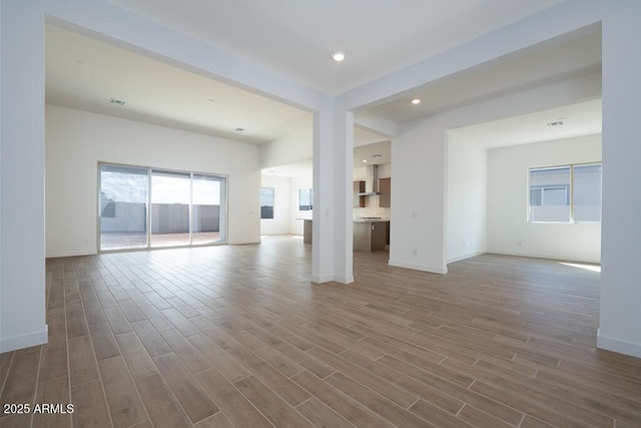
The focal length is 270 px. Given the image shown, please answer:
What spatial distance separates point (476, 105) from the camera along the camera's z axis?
4.62 m

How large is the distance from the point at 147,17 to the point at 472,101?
15.2 feet

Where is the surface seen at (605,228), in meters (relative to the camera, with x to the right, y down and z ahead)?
(2.32, 0.11, 2.21)

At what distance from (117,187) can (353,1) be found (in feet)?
23.3

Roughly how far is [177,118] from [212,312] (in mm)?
5494

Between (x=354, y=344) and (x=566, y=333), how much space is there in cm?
200

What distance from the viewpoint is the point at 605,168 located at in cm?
223

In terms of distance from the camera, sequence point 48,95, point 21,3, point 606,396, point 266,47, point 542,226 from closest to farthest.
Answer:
point 606,396 → point 21,3 → point 266,47 → point 48,95 → point 542,226

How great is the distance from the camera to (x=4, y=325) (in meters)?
1.97

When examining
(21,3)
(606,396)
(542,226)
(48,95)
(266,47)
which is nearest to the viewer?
(606,396)

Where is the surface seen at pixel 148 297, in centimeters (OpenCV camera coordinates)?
(-213, 103, 336)

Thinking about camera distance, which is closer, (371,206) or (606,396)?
(606,396)

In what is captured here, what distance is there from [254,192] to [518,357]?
329 inches

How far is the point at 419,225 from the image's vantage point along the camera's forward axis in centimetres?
535

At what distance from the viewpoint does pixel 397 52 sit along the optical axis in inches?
126

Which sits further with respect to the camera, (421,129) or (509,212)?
(509,212)

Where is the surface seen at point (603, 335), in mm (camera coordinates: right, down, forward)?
(2302, 986, 2207)

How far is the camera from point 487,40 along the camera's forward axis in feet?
9.17

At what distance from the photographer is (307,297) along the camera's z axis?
348cm

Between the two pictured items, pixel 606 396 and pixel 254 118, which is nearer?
pixel 606 396

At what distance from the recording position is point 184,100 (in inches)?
211

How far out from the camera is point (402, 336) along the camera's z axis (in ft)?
7.82

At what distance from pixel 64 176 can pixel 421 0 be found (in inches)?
298
